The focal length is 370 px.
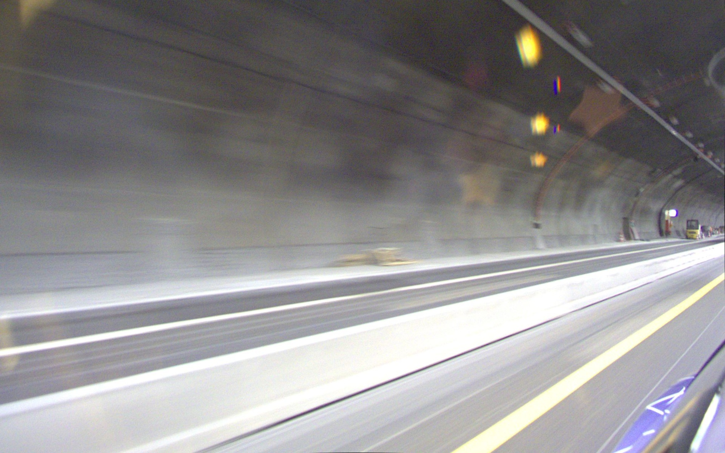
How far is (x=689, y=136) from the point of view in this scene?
86.2 ft

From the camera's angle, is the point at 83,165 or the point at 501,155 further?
the point at 501,155

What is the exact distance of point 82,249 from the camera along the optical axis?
7.90m

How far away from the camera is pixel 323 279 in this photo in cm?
988

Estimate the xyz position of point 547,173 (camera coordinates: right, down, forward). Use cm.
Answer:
(1066, -264, 2104)

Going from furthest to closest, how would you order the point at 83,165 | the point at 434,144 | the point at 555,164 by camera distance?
the point at 555,164 > the point at 434,144 > the point at 83,165

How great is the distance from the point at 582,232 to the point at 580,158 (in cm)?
645

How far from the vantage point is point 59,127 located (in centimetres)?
752

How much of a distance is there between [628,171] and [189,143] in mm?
30955

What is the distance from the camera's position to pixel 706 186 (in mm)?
46965

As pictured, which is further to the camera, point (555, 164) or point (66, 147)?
point (555, 164)

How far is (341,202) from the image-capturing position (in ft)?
40.9

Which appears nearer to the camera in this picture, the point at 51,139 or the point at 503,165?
the point at 51,139

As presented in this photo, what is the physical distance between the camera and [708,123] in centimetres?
2451

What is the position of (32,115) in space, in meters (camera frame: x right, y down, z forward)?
(-6.24, -1.98, 7.20)

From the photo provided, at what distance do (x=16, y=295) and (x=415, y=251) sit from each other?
11.5 metres

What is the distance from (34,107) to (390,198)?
10.1 metres

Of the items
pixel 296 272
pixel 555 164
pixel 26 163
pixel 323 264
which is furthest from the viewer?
pixel 555 164

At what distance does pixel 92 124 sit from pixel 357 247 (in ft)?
26.1

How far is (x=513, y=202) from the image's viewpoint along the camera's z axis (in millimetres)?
19875

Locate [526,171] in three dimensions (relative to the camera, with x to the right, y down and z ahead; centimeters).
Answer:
(883, -257, 1957)

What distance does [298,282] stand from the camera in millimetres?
9427

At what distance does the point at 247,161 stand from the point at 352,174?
370 cm
